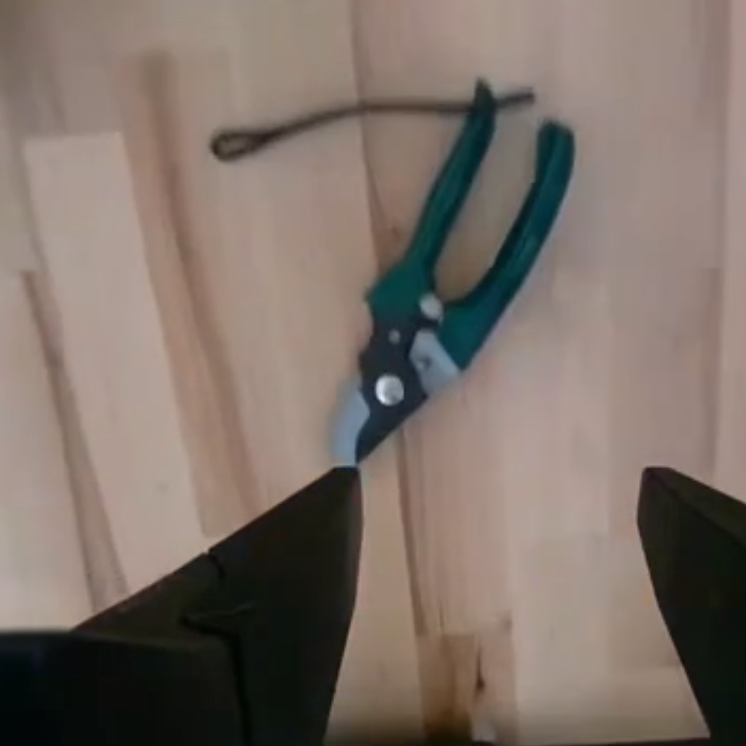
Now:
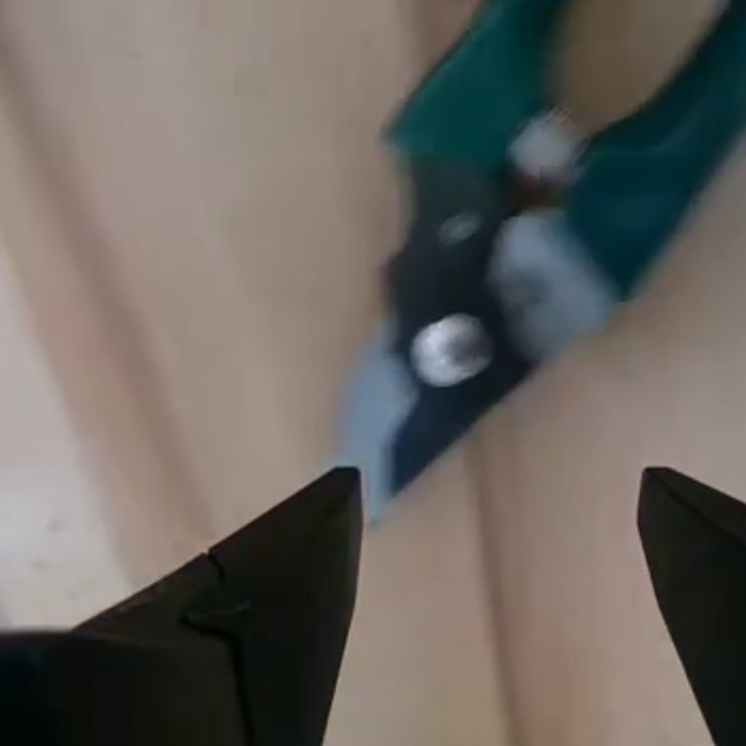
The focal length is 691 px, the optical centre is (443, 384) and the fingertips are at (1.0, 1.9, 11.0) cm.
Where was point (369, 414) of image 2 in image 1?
[351, 420]
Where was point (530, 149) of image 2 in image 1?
[424, 306]
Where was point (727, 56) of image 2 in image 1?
[500, 274]
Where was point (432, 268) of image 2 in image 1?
[382, 353]
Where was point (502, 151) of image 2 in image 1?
[412, 307]
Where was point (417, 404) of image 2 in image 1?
[373, 415]
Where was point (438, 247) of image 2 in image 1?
[384, 344]
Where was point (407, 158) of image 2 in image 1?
[370, 308]
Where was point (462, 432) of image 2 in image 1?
[393, 428]
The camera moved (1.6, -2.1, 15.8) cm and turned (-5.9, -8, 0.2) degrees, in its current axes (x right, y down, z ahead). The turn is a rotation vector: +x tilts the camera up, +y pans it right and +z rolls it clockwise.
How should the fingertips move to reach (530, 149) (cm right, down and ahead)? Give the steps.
Match in image 1: (424, 306)
Lens distortion: small
Corrected for the turn = (424, 306) rotated by (5.9, 8, -0.2) degrees = (521, 232)
Disparity in y = 232 - 149 = 83 px
Pixels from centre = 232 - 384 = -152 px
Depth = (focal length · move down - pixels from centre · move ahead) / disparity = (691 · (-2.1) - (-152) · 15.8) / 83 = (-1451.1 - (-2401.6)) / 83 = 950.5 / 83 = 11.5 cm
Right of the camera = (x - centre x) · depth / focal length = (530 - 443) · 11.5 / 691 = 1.4 cm
Down from the camera = (y - centre y) · depth / focal length = (149 - 384) · 11.5 / 691 = -3.9 cm
Offset = (right, down, depth) - fingertips = (1.4, -3.9, 11.5) - (1.0, 1.9, 11.0) = (0.4, -5.8, 0.5) cm
Between the fingers? no
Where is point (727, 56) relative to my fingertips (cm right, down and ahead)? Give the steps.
Match in image 1: (500, 274)
Lens distortion: small
Corrected for the turn = (500, 274) rotated by (5.9, 8, -0.2) degrees = (601, 196)
Disparity in y = 196 - 56 = 140 px
Pixels from centre = 196 - 384 = -188 px
Depth = (focal length · move down - pixels from centre · move ahead) / disparity = (691 · (-2.1) - (-188) · 15.8) / 140 = (-1451.1 - (-2970.4)) / 140 = 1519.3 / 140 = 10.9 cm
Right of the camera = (x - centre x) · depth / focal length = (727 - 443) · 10.9 / 691 = 4.5 cm
Down from the camera = (y - centre y) · depth / focal length = (56 - 384) · 10.9 / 691 = -5.2 cm
Offset = (right, down, depth) - fingertips = (4.5, -5.2, 10.9) - (1.0, 1.9, 11.0) = (3.5, -7.1, -0.1) cm
Between the fingers? no
